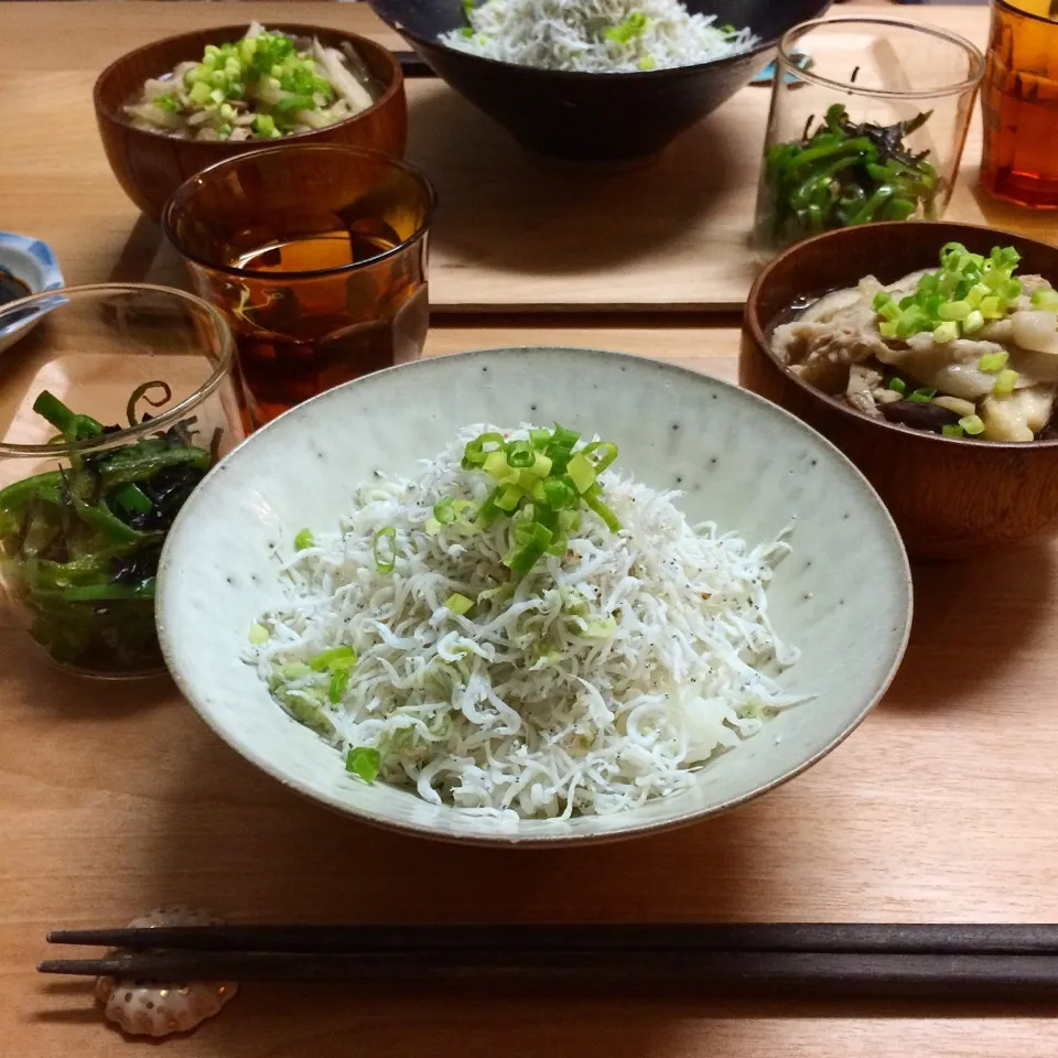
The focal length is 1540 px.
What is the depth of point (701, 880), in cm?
40.7
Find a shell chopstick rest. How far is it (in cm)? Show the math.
Position in the image: (161, 996)
Edges: (127, 1032), (220, 919)
Size in pixels = √((220 - 127)² + (1032 - 919)²) = 146 px
True size ≈ 3.7 cm
Distance from the camera = focal length · true size / size in pixels = 1540 · 3.7 / 146 = 39.0 cm
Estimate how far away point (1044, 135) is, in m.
0.621
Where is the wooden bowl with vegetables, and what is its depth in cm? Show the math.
Position in the image: (241, 100)
Edges: (98, 125), (402, 76)
Size in pixels = √((402 - 98)² + (125 - 76)²) = 308 px
True size ≈ 11.6 cm
Distance from the camera = focal length · true size / size in pixels = 1540 · 11.6 / 308 = 58.0 cm
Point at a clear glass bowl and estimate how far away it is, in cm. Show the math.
Position in the image: (862, 127)
Edges: (756, 244), (948, 34)
Size in pixels = √((948 - 756)² + (244 - 34)²) = 285 px
True size ≈ 10.8 cm
Distance from the camera = focal length · true size / size in pixels = 1540 · 10.8 / 285 = 58.4 cm
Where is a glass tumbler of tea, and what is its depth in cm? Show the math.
Position in the image: (308, 266)
Edges: (255, 151), (358, 376)
Size in pixels = √((358 - 255)² + (376 - 151)²) = 247 px
True size ≈ 8.3 cm
Distance from the camera = focal length · true size / size in pixels = 1540 · 8.3 / 247 = 51.7 cm
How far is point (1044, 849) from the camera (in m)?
0.413
